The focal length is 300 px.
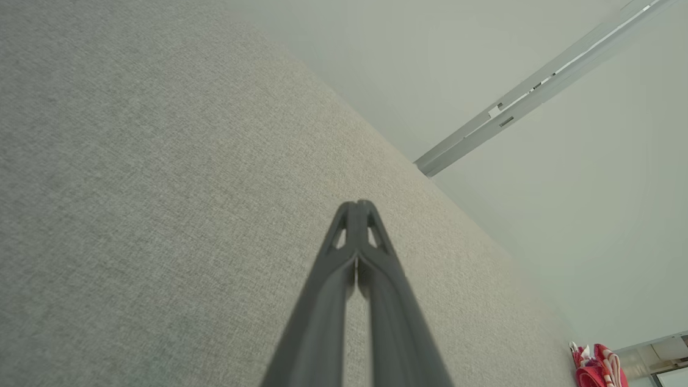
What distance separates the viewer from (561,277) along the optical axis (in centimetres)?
95.5

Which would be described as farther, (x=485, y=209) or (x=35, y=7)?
(x=485, y=209)

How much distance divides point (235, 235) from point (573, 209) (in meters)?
0.95

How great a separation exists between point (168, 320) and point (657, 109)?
3.156 feet

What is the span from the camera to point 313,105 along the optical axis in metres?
0.34

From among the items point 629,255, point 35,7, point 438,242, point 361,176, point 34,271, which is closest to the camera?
point 34,271

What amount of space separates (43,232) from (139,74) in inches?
5.02

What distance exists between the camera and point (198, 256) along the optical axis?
0.553ft

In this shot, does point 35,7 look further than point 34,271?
Yes

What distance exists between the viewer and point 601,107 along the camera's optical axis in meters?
0.66

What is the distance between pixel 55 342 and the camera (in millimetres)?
116

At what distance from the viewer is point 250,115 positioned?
0.26m

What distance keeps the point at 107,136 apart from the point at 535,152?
2.814 ft

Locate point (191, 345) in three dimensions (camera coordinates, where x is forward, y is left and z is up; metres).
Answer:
(0.147, 0.076, -0.076)

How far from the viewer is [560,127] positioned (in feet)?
2.29

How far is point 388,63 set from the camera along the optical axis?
673 mm

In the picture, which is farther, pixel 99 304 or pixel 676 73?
pixel 676 73

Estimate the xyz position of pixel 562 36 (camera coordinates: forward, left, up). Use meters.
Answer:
(0.583, -0.445, 0.319)

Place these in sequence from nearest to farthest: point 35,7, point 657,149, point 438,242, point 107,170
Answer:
point 107,170, point 35,7, point 438,242, point 657,149

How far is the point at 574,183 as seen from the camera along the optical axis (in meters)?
0.77

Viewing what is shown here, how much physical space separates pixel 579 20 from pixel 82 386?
0.84 m

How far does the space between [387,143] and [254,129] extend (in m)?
0.24

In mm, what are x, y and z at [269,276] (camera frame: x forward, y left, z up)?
(190, 47, -53)
